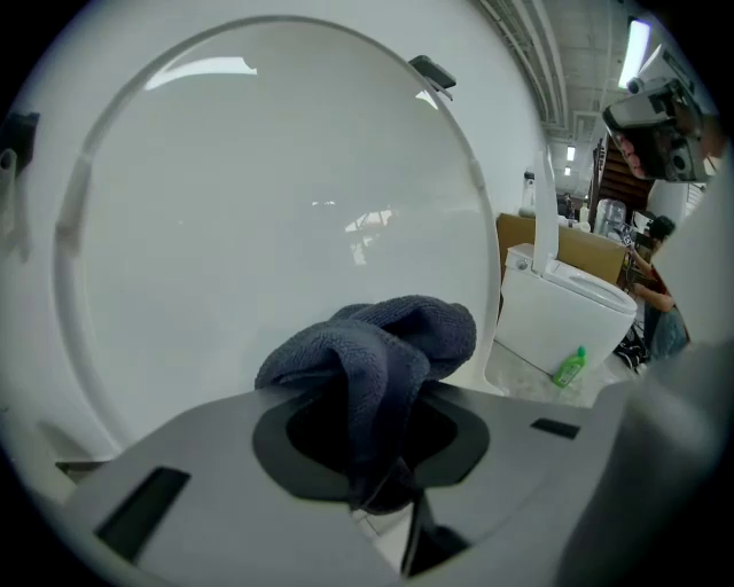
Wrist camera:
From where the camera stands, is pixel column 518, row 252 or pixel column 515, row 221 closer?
Pixel column 518, row 252
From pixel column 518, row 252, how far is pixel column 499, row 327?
15.7 inches
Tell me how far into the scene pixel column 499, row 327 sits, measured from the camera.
30.5 inches
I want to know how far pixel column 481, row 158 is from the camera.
24.8 inches
